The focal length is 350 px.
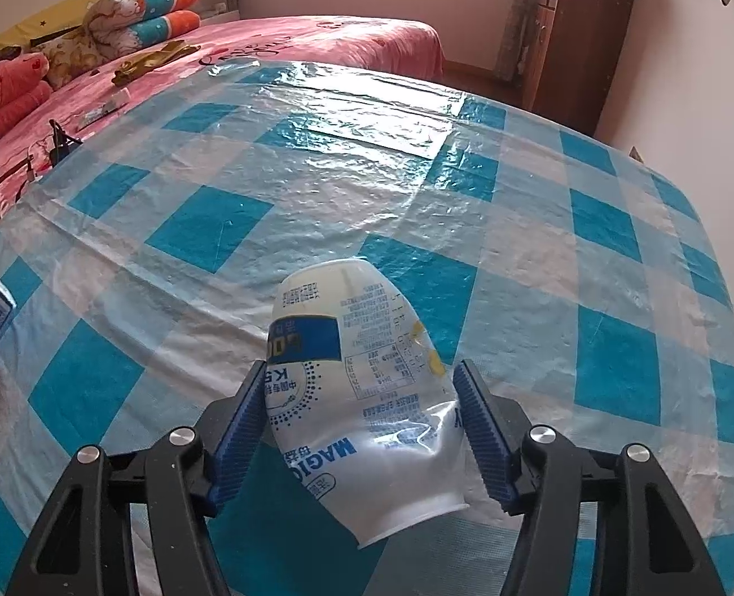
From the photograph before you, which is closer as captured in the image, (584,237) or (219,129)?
(584,237)

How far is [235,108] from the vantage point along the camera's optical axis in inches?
10.38

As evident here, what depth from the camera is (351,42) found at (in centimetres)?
78.5

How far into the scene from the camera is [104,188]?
7.68 inches

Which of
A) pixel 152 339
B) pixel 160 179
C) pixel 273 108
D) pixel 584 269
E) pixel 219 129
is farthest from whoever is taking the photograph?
pixel 273 108

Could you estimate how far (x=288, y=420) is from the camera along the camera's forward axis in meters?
0.098

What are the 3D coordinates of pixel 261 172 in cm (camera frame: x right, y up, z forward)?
(-6.7, 7.9, 20.3)

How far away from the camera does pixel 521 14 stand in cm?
151.7

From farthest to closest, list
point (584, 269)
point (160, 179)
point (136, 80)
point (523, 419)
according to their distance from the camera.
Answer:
point (136, 80), point (160, 179), point (584, 269), point (523, 419)

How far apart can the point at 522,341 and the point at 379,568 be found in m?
0.107

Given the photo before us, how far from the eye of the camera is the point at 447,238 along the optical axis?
0.572 feet

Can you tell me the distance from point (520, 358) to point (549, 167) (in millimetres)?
175

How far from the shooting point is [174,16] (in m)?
1.286

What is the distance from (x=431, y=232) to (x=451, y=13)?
2556 mm

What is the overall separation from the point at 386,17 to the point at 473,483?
277.6 centimetres

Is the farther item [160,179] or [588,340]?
[160,179]

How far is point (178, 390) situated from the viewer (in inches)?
4.70

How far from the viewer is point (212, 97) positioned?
0.282 metres

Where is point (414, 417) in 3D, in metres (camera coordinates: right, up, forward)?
(0.015, -0.037, 0.102)

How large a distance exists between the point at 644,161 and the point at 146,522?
3.831 feet

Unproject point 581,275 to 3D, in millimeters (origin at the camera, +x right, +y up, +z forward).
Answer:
(118, 11, 165)

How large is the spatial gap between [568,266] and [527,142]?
141 millimetres

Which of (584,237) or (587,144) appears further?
(587,144)
